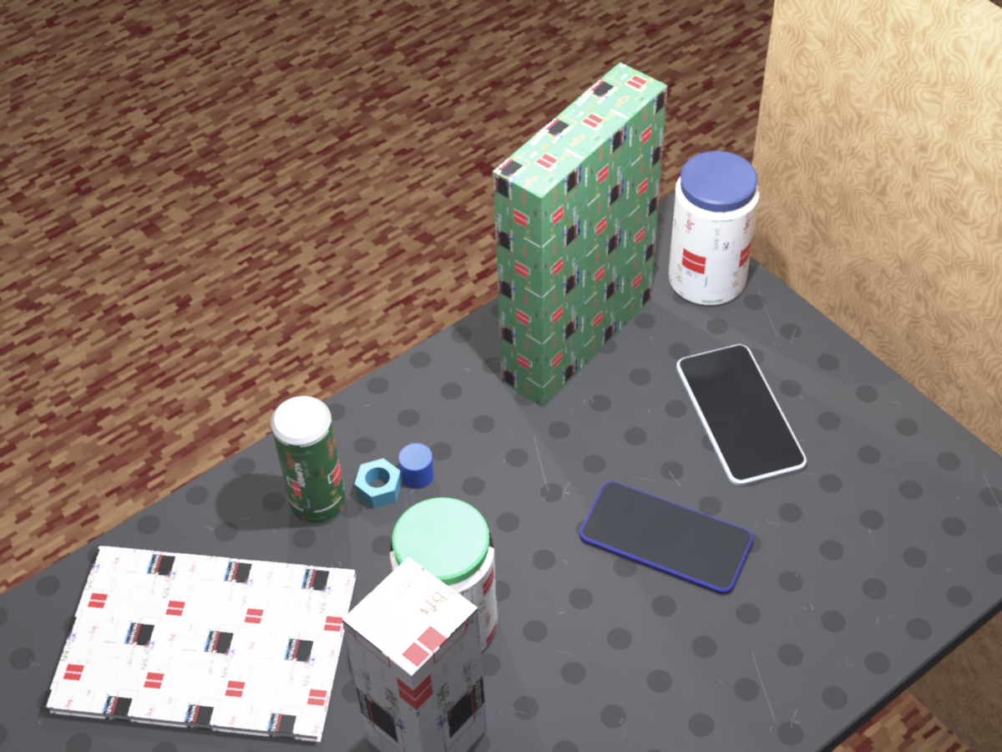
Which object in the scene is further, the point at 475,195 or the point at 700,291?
the point at 475,195

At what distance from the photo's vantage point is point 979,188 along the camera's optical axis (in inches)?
59.23

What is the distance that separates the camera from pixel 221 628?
1.345 metres

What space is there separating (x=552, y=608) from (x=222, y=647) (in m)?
0.294

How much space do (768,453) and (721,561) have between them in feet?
0.435

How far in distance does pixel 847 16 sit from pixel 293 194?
1.456m

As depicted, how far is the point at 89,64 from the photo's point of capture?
3039 mm

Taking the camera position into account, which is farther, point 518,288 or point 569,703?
point 518,288

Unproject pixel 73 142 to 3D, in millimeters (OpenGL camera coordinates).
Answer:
(-818, 446, -2895)

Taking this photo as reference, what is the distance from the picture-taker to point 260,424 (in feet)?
8.058

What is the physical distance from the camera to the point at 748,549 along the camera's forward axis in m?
1.389

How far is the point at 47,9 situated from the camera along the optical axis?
10.353 feet

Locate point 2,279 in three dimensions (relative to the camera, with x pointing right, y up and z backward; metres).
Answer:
(-0.879, 0.170, -2.673)

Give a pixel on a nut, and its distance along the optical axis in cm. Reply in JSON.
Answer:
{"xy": [375, 474], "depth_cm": 144.9}

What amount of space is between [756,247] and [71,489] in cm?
116.5

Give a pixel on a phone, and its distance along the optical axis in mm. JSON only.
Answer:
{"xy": [666, 537], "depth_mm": 1397}

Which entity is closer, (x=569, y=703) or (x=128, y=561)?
(x=569, y=703)

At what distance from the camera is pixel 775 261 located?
185.7 cm

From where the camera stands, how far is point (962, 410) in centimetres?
170.7
